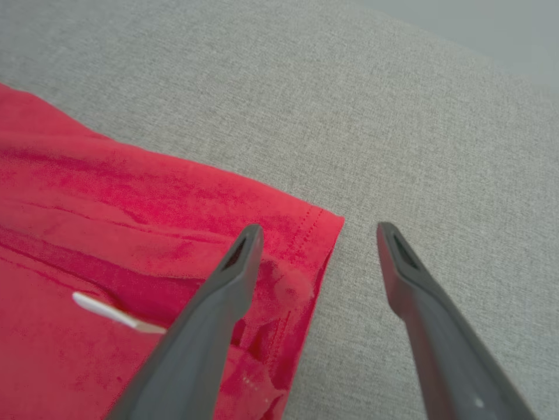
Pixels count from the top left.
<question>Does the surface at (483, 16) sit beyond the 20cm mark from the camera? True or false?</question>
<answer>true</answer>
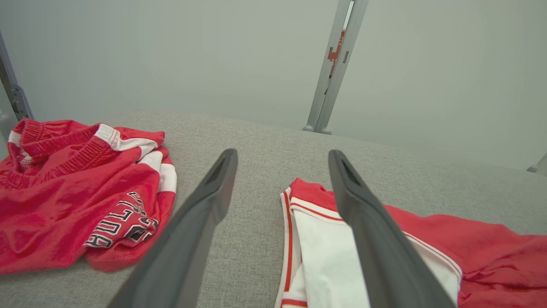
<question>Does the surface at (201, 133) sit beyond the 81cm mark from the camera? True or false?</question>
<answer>false</answer>
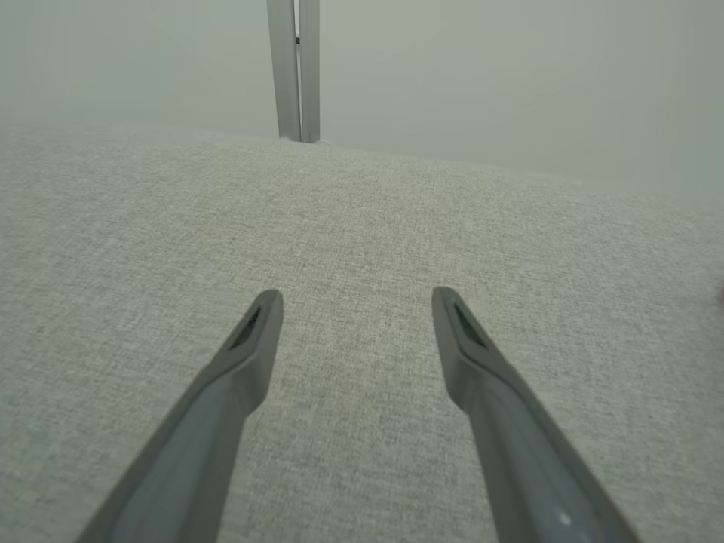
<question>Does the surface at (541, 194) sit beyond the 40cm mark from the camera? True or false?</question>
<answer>false</answer>
